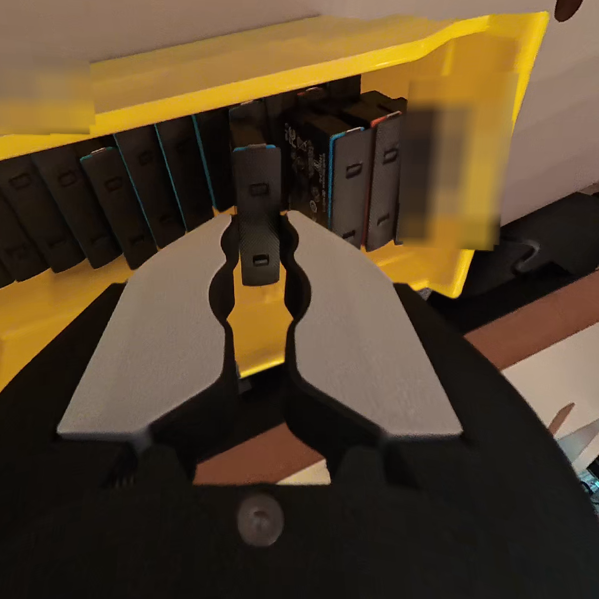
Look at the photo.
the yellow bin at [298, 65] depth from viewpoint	0.082 m
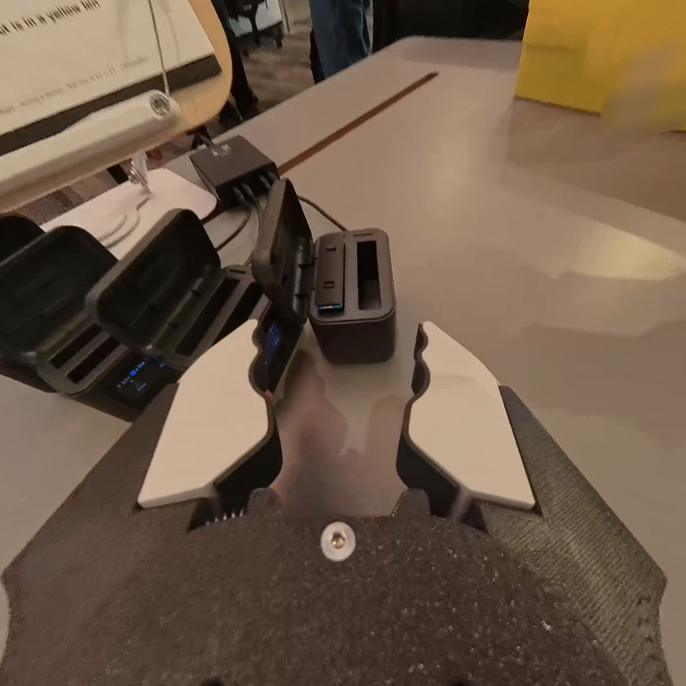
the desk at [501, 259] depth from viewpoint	0.222 m
